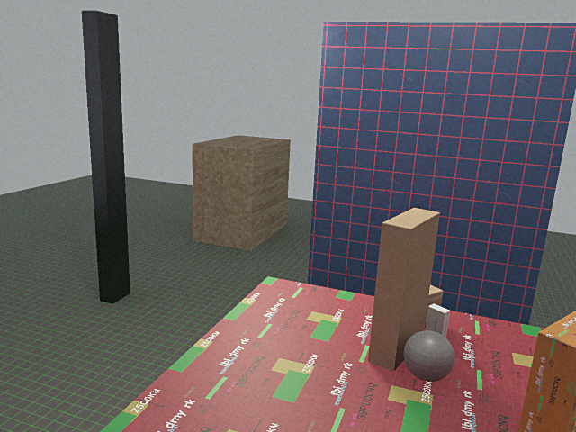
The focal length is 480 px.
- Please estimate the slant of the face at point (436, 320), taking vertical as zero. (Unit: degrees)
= 0
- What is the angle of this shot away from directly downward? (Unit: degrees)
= 75
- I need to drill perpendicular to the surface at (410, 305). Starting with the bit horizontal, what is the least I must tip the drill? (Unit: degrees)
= 0
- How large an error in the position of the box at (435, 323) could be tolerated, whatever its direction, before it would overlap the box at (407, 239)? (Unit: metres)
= 0.006
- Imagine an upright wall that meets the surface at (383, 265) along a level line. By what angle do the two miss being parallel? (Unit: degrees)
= 0
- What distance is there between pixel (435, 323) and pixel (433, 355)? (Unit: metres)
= 0.132
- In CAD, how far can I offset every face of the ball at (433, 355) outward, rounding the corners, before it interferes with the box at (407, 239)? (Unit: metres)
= 0.007
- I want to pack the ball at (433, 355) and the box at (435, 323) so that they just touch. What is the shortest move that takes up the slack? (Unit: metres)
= 0.064
